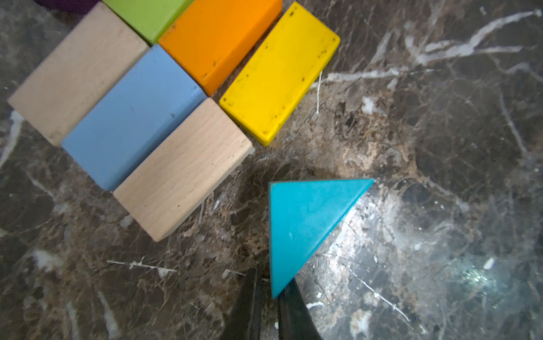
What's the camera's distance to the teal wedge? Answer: 2.8 in
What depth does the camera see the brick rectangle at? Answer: 3.3 in
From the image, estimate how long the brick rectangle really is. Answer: 2.4 in
